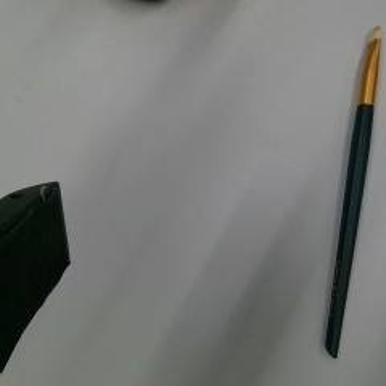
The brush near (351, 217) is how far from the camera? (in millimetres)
Roughly 149 millimetres.

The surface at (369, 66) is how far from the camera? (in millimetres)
Roughly 162 millimetres.

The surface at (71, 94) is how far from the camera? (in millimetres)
Roughly 190 millimetres.

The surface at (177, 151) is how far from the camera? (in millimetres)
Roughly 173 millimetres.

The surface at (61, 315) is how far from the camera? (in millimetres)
Roughly 163 millimetres.

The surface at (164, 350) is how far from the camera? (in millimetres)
Roughly 152 millimetres.

